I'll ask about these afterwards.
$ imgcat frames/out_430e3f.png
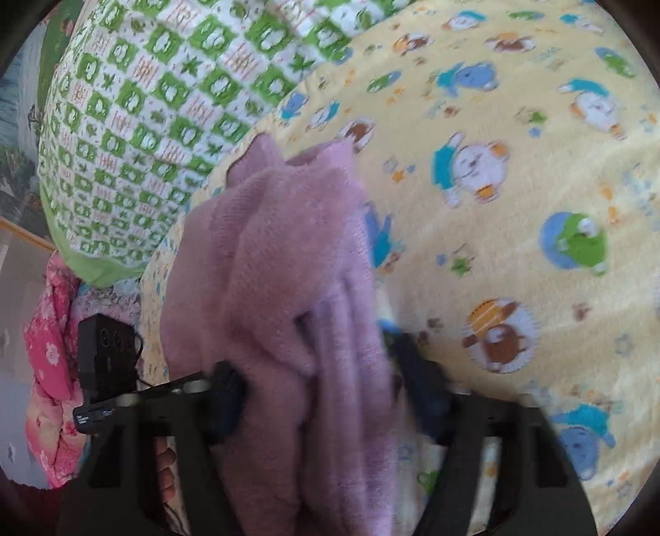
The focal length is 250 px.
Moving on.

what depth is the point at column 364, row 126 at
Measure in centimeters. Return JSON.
{"value_cm": 13.4}

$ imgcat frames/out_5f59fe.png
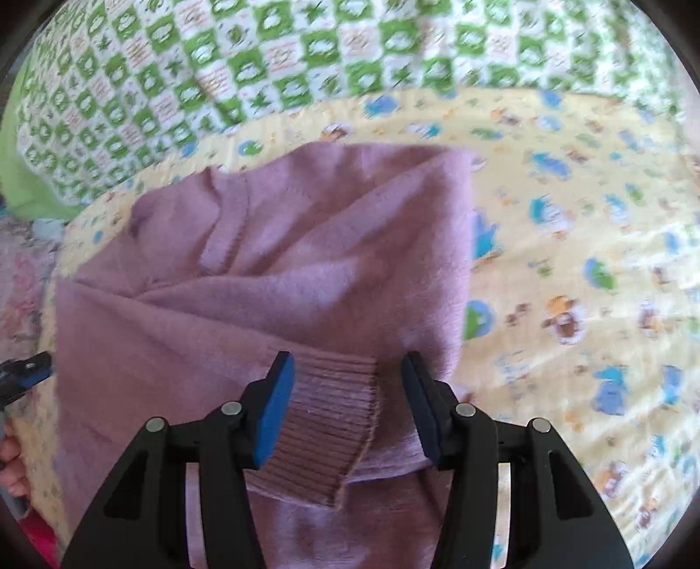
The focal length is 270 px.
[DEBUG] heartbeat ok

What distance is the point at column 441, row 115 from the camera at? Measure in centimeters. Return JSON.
{"value_cm": 20.3}

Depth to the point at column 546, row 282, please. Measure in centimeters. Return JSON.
{"value_cm": 12.9}

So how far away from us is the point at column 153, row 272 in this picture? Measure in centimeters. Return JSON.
{"value_cm": 19.0}

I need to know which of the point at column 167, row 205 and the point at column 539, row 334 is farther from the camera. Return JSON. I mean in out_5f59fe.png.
{"value": "point at column 167, row 205"}

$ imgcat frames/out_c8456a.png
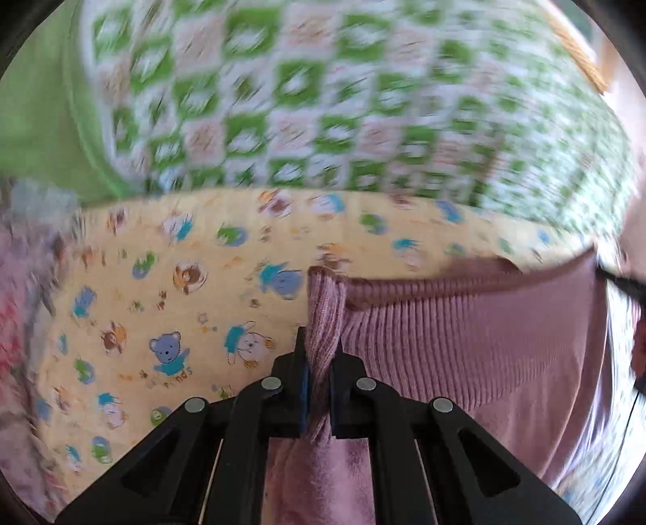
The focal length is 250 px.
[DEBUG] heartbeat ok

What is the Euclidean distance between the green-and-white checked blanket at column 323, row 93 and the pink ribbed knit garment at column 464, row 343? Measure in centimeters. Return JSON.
{"value_cm": 20.5}

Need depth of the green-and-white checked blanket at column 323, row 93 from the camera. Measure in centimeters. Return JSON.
{"value_cm": 16.3}

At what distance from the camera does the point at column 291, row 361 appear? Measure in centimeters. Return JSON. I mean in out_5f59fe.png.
{"value_cm": 10.8}

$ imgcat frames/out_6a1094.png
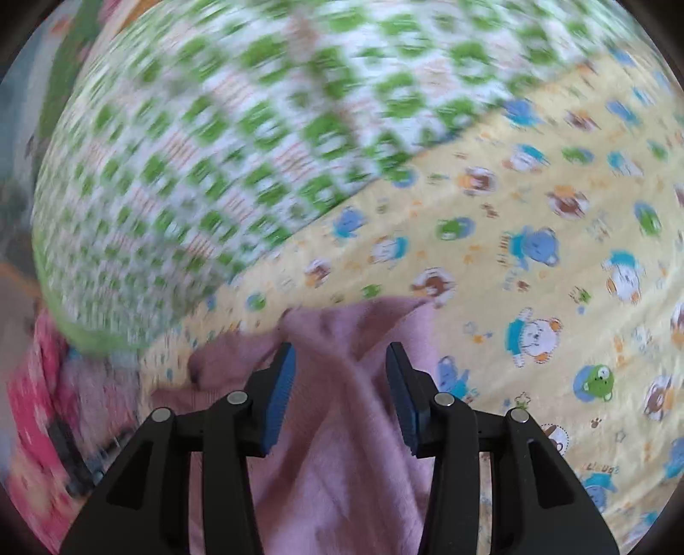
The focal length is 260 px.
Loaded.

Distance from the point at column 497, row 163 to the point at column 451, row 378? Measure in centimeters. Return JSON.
{"value_cm": 16.9}

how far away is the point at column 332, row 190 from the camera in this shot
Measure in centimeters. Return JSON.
{"value_cm": 25.9}

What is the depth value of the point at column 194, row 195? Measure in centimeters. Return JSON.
{"value_cm": 24.1}

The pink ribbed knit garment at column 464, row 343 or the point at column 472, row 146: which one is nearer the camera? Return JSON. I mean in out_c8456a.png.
{"value": "pink ribbed knit garment at column 464, row 343"}

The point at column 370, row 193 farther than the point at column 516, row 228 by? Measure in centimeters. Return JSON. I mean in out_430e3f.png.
{"value_cm": 4.9}

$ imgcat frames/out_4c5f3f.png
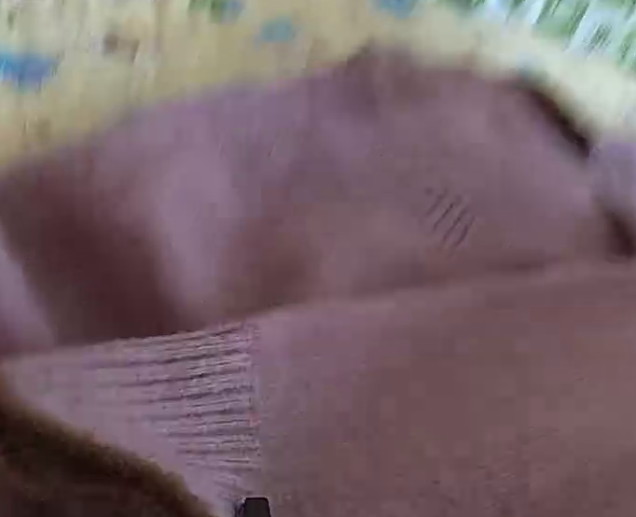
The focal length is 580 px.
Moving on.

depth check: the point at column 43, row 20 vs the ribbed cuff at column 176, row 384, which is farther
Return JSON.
{"value": "point at column 43, row 20"}

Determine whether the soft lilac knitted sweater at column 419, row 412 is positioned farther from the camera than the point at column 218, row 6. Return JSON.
{"value": false}

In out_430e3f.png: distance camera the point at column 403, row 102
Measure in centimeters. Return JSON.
{"value_cm": 11.6}

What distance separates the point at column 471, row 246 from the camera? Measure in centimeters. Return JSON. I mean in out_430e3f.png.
{"value_cm": 8.8}

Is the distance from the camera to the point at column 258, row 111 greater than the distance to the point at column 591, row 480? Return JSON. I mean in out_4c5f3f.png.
{"value": true}

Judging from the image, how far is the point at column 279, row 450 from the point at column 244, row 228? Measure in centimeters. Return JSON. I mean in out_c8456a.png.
{"value_cm": 16.8}

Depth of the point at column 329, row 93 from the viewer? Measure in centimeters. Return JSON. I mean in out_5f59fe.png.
{"value_cm": 24.3}

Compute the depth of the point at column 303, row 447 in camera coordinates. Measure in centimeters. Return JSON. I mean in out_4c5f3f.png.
{"value_cm": 13.1}

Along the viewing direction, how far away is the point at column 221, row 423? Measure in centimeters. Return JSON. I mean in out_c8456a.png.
{"value_cm": 6.2}

